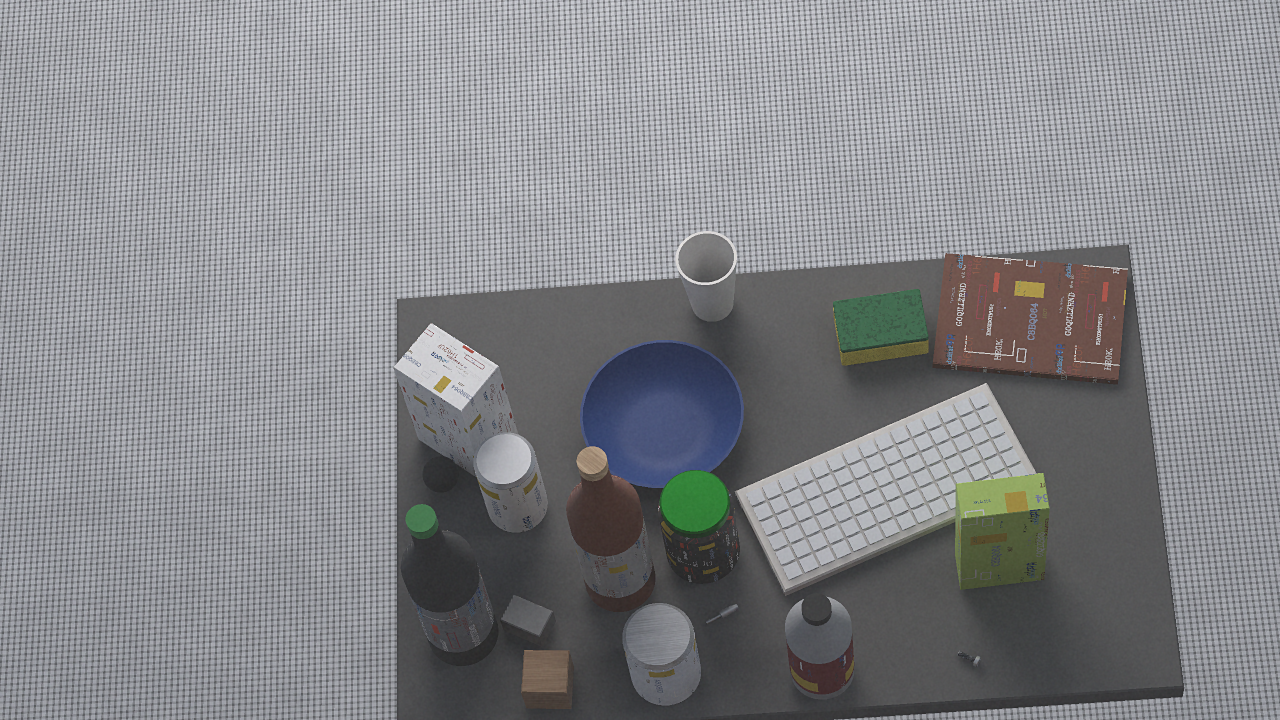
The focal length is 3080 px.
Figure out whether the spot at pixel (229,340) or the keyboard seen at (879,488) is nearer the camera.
The keyboard seen at (879,488)
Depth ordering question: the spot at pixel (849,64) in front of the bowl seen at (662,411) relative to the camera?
No
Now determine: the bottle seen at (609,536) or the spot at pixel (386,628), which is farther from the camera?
The spot at pixel (386,628)
